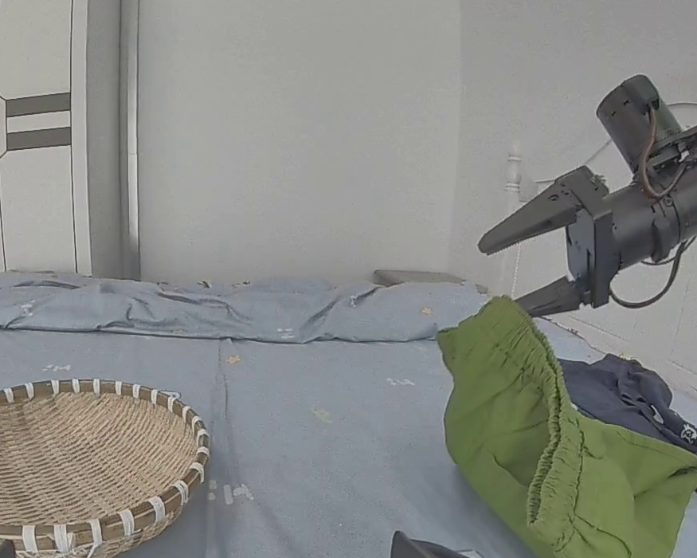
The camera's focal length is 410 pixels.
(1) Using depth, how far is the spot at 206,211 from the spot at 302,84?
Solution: around 73.9 cm
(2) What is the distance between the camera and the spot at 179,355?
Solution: around 71.9 cm
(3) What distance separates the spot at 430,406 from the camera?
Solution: around 65.9 cm
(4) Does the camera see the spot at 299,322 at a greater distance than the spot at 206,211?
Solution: no
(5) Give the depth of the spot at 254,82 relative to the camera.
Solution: around 179.9 cm
